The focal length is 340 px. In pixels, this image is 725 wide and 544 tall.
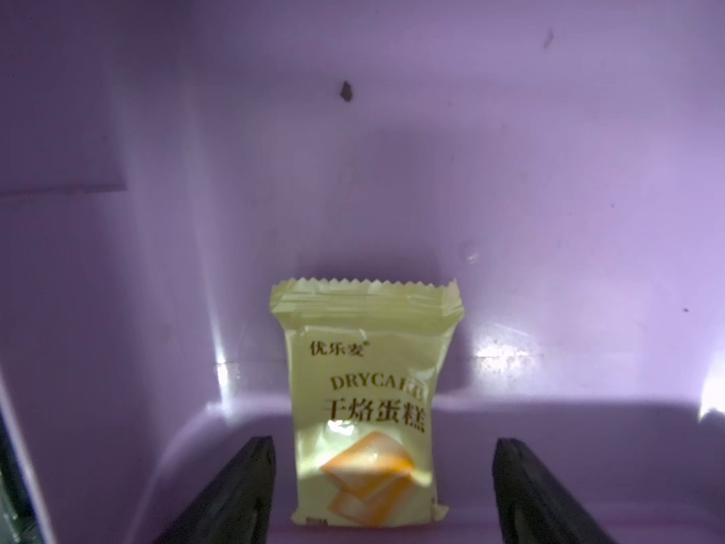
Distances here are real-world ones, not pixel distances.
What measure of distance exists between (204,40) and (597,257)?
0.13 meters

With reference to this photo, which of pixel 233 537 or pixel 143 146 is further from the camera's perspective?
pixel 143 146

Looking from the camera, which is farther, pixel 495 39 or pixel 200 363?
pixel 200 363

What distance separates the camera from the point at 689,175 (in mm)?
90

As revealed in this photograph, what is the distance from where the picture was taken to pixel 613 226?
96 millimetres

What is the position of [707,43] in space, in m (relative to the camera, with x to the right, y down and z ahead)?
(0.091, -0.056, 0.083)

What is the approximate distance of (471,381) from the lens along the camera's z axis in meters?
0.11

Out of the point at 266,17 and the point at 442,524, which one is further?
the point at 442,524

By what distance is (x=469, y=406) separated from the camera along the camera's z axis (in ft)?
0.37

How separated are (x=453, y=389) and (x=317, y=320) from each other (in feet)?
0.17

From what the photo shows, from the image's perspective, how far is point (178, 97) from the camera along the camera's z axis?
99 mm

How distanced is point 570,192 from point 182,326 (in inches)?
4.97

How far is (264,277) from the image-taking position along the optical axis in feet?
0.36

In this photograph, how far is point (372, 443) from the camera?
0.10 m

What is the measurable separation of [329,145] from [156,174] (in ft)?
0.17

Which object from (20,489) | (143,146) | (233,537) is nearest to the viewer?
(233,537)

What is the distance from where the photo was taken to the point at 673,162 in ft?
0.29

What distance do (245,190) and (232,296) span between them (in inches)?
1.25

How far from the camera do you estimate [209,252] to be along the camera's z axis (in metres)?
0.11

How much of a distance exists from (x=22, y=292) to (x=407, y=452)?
0.10m

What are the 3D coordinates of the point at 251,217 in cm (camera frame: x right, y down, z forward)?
(-3.3, -1.6, 10.5)

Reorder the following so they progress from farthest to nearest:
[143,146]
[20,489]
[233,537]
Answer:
1. [20,489]
2. [143,146]
3. [233,537]

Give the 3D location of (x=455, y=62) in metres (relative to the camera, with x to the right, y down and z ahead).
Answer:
(0.025, -0.053, 0.090)
